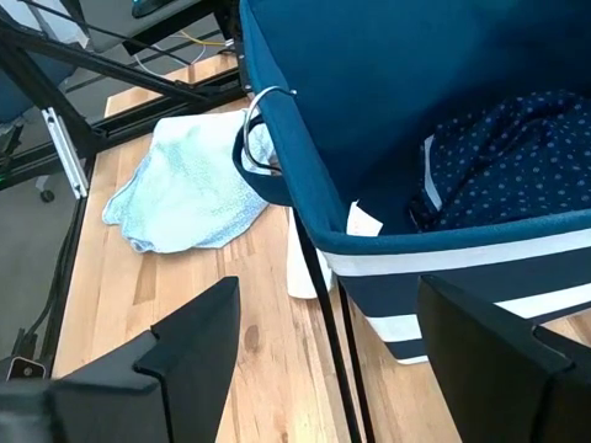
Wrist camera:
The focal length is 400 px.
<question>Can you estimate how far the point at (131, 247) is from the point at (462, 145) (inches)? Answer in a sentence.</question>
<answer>The straight-line distance between the point at (462, 145) and the point at (131, 247) is 17.7in.</answer>
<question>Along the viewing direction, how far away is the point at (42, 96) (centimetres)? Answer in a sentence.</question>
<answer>The z-distance from the camera to the point at (42, 96) is 64.5cm.</answer>
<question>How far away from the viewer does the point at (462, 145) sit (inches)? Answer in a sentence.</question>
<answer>The estimated depth of the point at (462, 145) from the camera is 15.9in.</answer>
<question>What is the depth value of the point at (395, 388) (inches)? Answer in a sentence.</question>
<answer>From the lens, the point at (395, 388) is about 13.9in away.</answer>
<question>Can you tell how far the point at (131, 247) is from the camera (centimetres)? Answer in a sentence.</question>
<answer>Looking through the camera, the point at (131, 247) is about 56.4cm away.</answer>
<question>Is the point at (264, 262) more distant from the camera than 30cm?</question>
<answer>Yes.</answer>
